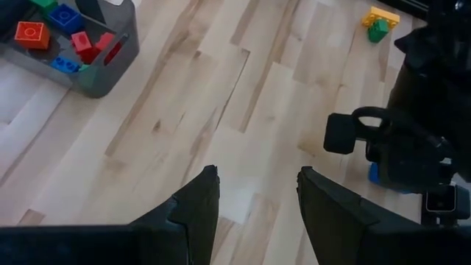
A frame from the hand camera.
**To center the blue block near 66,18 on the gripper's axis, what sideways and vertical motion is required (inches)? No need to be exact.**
left 11; up 4

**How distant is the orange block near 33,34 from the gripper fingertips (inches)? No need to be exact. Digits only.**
17

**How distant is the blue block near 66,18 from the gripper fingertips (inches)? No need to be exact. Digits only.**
17

